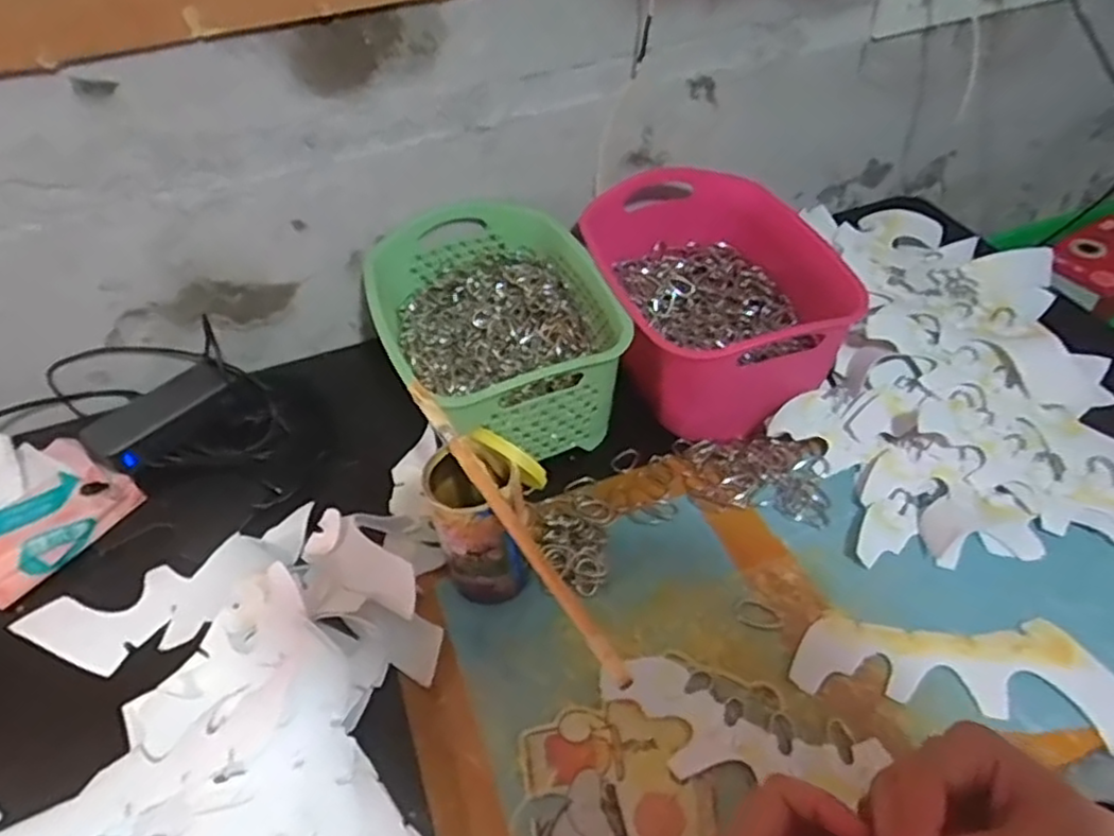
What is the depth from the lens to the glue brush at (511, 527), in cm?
45.4
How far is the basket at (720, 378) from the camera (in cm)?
68.7
